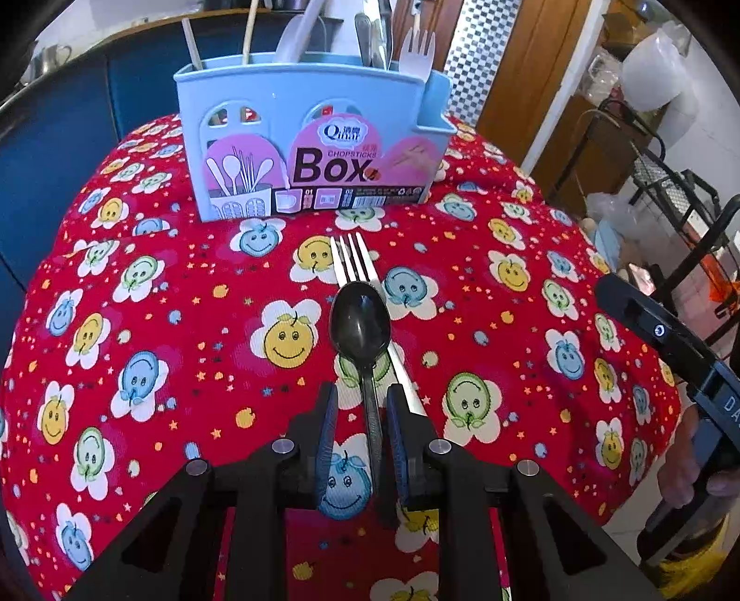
[request] What is the distance between the camera and point column 200, row 151?
A: 43 millimetres
B: 62 millimetres
C: 134 millimetres
D: 91 millimetres
[reply] C: 134 millimetres
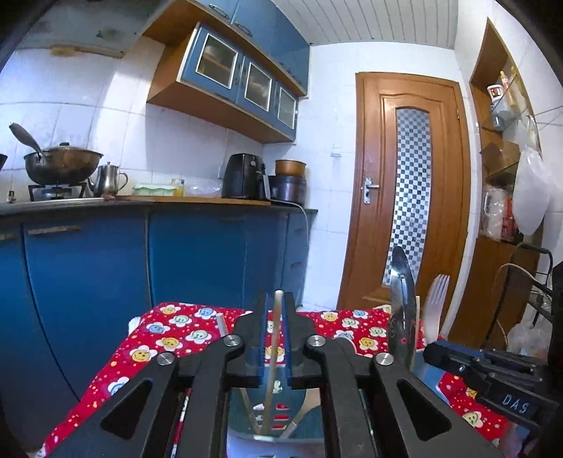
[request] What is the distance between the camera and point column 248, row 378?
A: 45 millimetres
B: 65 millimetres
[reply] B: 65 millimetres
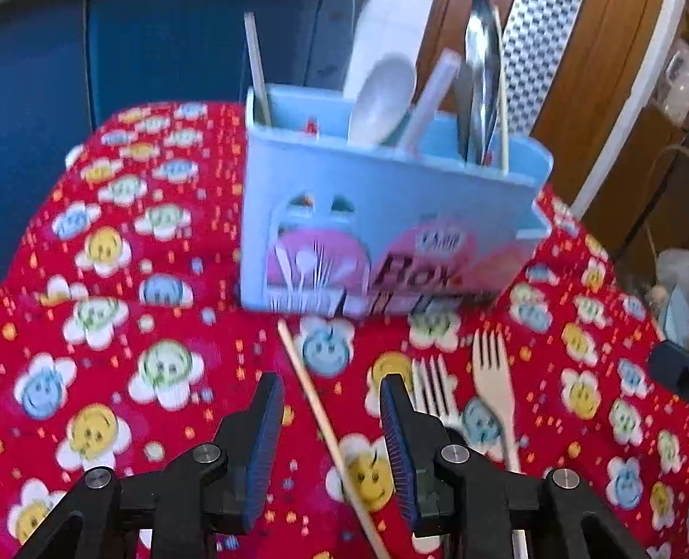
[request] What is the distance between the camera and point column 579, row 173?
A: 677 millimetres
B: 2564 millimetres
C: 1318 millimetres
[reply] C: 1318 millimetres
